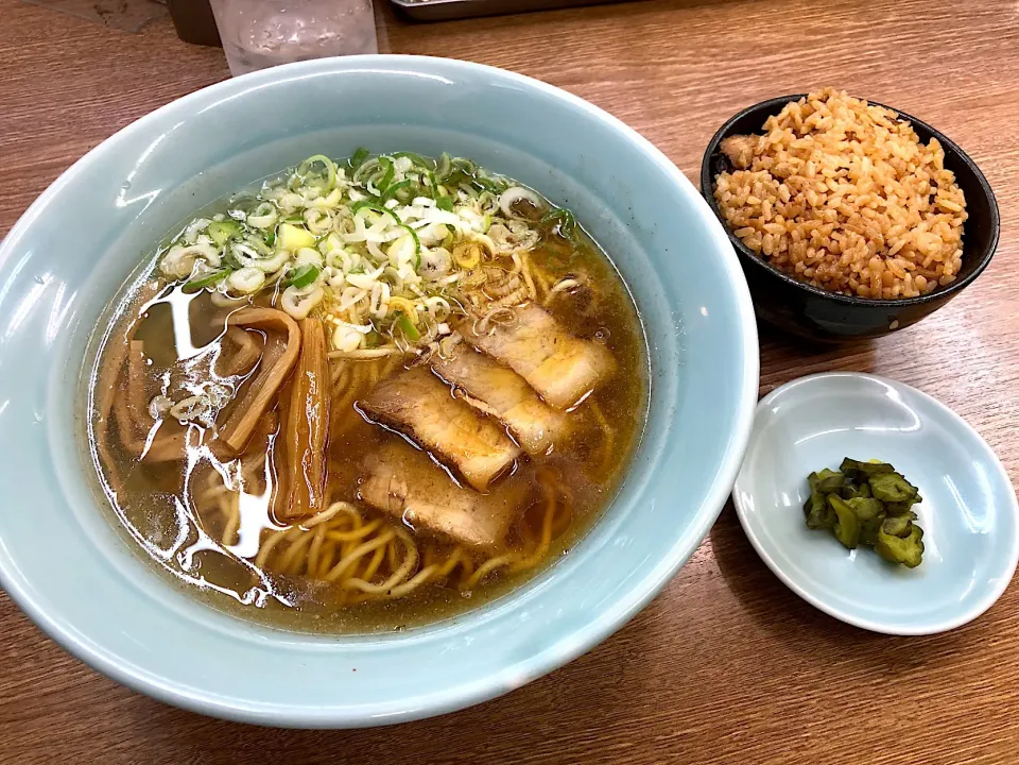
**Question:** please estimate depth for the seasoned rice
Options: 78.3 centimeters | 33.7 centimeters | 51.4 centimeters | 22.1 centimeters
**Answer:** 33.7 centimeters

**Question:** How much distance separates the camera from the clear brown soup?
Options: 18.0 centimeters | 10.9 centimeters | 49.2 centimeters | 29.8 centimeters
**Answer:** 29.8 centimeters

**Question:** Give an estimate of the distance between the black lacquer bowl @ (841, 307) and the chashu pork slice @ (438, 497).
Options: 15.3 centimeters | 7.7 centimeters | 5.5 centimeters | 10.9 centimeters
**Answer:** 15.3 centimeters

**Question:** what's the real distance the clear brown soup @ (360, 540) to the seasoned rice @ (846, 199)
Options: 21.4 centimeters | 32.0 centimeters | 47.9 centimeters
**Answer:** 21.4 centimeters

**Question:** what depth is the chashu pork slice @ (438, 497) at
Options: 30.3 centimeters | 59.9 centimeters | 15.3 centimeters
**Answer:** 30.3 centimeters

